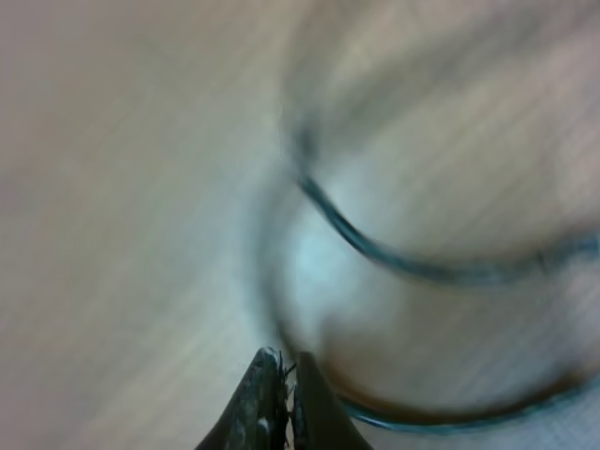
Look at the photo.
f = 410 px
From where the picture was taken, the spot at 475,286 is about 15 centimetres away.
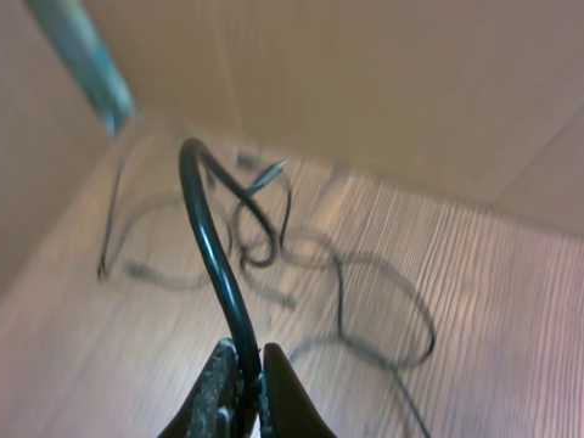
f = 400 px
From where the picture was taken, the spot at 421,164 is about 56 centimetres away.
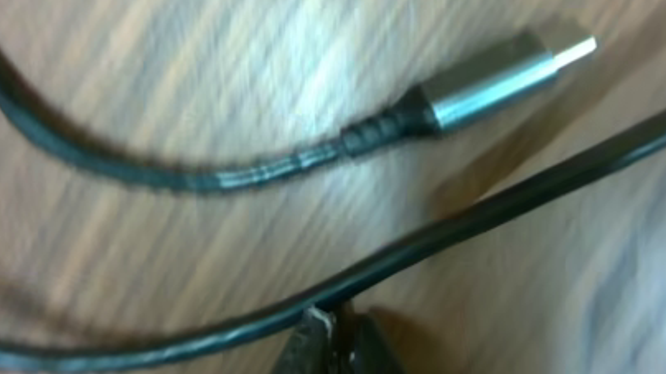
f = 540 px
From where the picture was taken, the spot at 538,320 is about 10 centimetres away.
